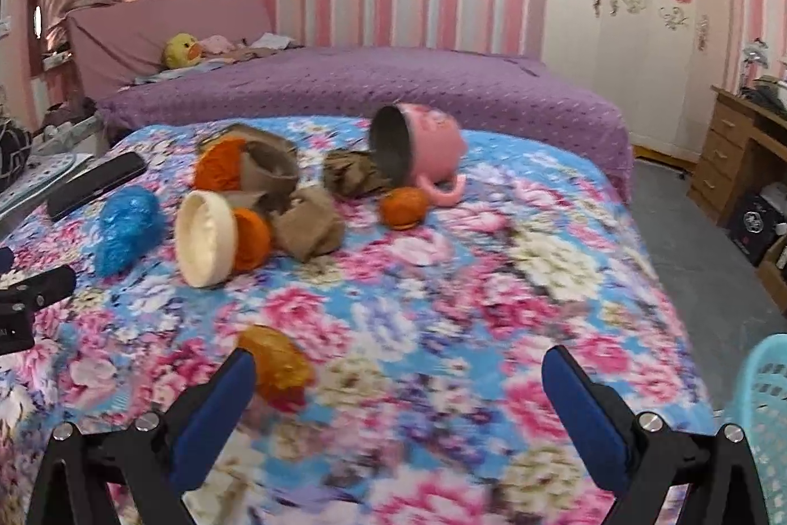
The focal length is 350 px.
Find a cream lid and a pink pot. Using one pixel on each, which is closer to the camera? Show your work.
Cream lid: pixel (205, 220), depth ≈ 20.1 cm
Pink pot: pixel (416, 144), depth ≈ 26.8 cm
Compare the depths: 20.1 < 26.8
Answer: cream lid
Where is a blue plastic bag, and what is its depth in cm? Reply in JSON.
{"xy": [133, 223], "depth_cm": 20.6}
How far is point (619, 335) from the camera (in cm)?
17.2
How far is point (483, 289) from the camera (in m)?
0.209
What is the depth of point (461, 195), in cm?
29.7
